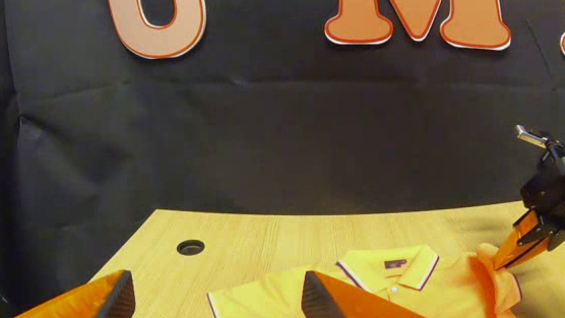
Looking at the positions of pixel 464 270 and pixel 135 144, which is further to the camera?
pixel 135 144

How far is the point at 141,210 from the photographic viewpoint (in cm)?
70.8

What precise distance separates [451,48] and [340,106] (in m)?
0.251

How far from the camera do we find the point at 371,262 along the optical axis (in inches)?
20.38

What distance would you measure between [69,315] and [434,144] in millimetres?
643

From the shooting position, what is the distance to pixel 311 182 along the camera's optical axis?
26.18 inches

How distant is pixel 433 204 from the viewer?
0.666 m

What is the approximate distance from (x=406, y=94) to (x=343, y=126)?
14.1cm

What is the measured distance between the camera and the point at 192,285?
1.569 feet

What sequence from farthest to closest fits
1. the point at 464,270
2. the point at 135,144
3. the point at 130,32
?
the point at 135,144
the point at 130,32
the point at 464,270

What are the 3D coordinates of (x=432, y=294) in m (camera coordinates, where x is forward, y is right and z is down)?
(0.428, 0.244, 0.236)

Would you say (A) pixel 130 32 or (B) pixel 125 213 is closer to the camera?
(A) pixel 130 32

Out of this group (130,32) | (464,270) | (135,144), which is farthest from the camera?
(135,144)

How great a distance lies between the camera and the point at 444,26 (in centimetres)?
48.4

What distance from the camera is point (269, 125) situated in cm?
61.8

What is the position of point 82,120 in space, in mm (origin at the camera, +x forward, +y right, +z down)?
(607, -432, -93)

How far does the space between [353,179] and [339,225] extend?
109 millimetres

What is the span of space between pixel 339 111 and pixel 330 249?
11.35 inches

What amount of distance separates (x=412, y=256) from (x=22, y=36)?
3.169 feet

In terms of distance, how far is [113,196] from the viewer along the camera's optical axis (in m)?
0.681

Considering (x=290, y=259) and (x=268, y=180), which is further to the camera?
(x=268, y=180)

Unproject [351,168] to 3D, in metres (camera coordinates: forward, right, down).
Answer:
(0.645, 0.139, 0.022)

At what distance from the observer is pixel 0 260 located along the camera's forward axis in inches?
20.06
